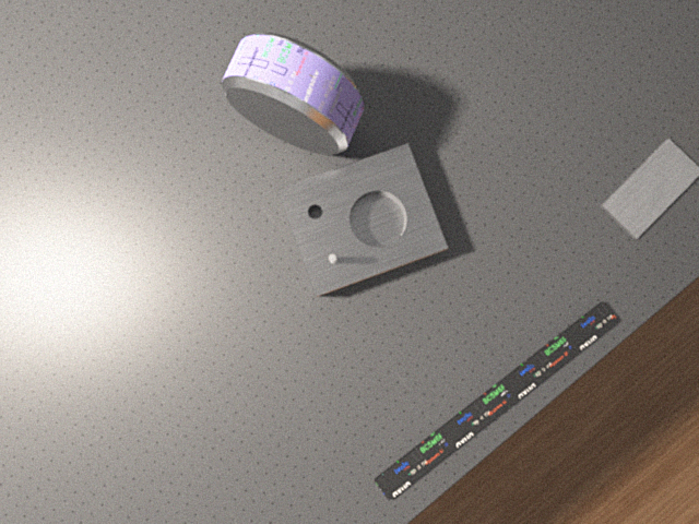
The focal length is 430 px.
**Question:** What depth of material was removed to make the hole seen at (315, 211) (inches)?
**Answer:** 0.8 in

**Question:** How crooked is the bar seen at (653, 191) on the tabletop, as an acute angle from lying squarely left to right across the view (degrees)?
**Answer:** 45 deg

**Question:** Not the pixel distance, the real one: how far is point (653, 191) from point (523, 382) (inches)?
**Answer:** 6.6 in

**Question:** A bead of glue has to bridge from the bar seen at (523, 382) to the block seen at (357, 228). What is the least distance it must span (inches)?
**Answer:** 3.8 in

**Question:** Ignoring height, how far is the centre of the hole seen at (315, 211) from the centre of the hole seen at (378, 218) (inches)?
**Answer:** 1.7 in

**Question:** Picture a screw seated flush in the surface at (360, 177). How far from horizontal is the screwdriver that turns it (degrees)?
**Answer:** 90 deg

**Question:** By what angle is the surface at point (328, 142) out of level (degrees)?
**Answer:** 90 deg

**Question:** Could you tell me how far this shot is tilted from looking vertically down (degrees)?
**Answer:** 3 deg

